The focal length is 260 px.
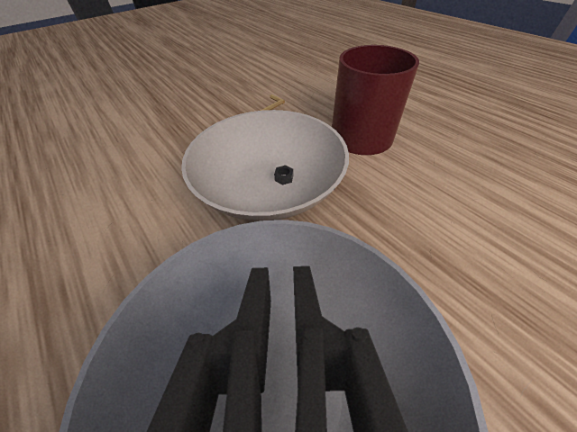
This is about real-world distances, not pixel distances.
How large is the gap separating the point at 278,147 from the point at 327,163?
0.194 feet

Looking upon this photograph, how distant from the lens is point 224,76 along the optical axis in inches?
15.73

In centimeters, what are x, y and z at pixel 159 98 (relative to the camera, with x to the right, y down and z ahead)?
(-17.6, -16.0, 35.9)

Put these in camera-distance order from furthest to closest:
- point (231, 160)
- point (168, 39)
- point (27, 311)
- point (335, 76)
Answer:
point (168, 39) > point (335, 76) > point (231, 160) > point (27, 311)

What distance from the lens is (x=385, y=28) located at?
1.705 feet

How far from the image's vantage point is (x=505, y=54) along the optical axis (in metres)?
0.424

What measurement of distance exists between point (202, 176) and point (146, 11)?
688 mm

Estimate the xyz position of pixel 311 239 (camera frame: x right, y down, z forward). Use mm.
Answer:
(14, 15, 160)

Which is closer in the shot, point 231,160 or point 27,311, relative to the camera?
point 27,311

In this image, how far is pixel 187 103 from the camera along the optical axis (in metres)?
0.348

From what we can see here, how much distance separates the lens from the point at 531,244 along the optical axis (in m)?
0.198

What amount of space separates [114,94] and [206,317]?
36.9 cm

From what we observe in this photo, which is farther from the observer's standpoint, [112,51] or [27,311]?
[112,51]

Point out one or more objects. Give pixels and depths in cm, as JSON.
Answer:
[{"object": "nut", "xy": [283, 171], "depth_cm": 24.6}, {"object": "hex key", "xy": [276, 103], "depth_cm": 33.3}, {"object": "bowl", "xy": [213, 301], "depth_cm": 16.0}, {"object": "mug", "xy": [371, 95], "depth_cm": 22.4}]

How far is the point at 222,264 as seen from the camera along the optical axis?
0.161 metres

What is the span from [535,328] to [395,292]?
100mm

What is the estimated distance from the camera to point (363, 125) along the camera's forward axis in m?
0.246

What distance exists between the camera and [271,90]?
366 millimetres
